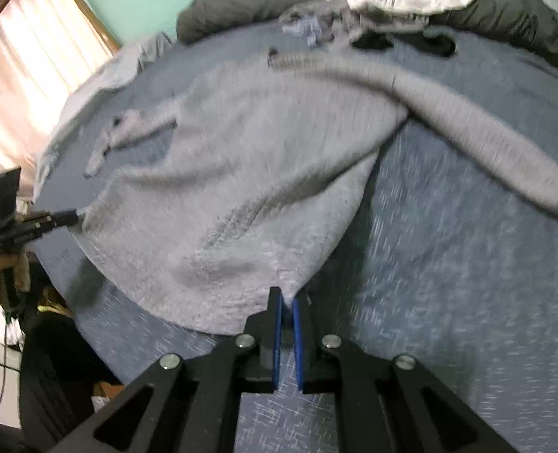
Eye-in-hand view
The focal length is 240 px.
Operator: How far is the spot at (105, 237) from the spot at (99, 154)?
[A] 198 mm [B] 432 mm
Robot: [B]
Operator: Figure out whether the spot at (128, 75) or the spot at (453, 177) is nearer the camera.
[A] the spot at (453, 177) [B] the spot at (128, 75)
Robot: [A]
Operator: Can you measure the spot at (143, 291) to the spot at (406, 54)?
[A] 323 mm [B] 687 mm [C] 152 mm
Robot: [B]
